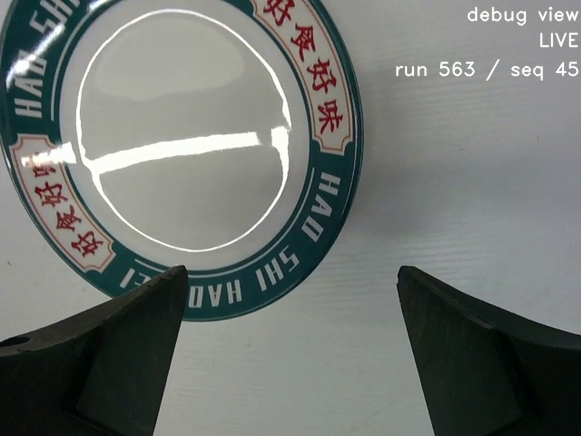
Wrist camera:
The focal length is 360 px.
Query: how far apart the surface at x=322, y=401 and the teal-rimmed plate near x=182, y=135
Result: 19.5 cm
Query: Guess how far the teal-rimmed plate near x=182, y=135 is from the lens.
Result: 20.5 cm
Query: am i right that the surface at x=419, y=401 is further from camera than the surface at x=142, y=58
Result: Yes
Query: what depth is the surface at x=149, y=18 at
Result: 19.0 cm
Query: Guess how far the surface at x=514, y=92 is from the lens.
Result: 17.0 cm
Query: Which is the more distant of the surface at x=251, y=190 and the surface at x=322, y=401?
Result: The surface at x=322, y=401
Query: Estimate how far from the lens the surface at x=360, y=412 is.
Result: 23.9 cm
